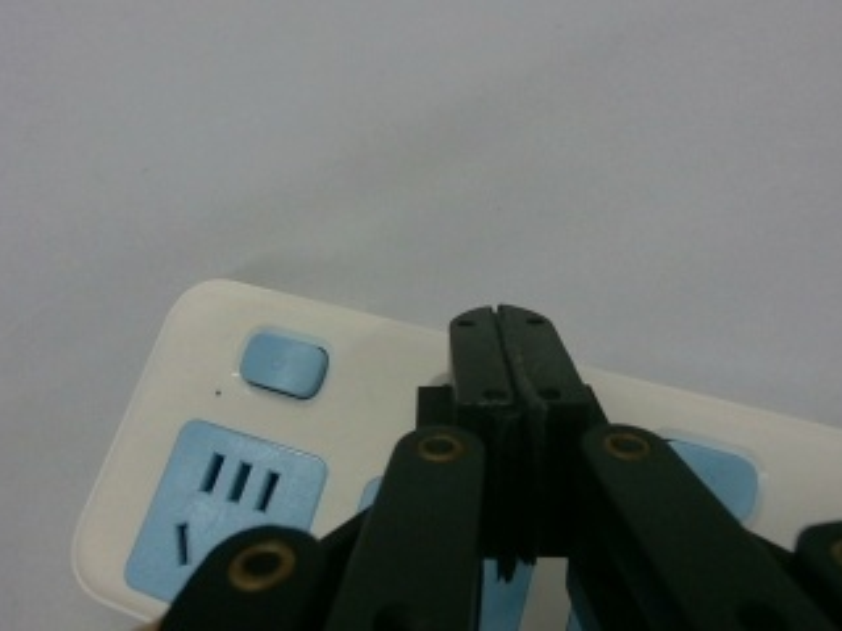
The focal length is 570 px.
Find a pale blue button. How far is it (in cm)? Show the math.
Position in the image: (285, 361)
Endpoints: (276, 389), (293, 337)
Span in the image = √((293 - 276)² + (389 - 337)²) = 55 px
Real span ≈ 1.2 cm
Depth = focal length · real span / span in the image = 570 · 1.2 / 55 = 12.4 cm
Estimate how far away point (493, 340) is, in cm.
9.3
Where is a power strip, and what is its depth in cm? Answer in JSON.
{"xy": [269, 414], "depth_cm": 11.9}
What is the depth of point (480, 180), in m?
0.164
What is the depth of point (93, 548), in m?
0.115
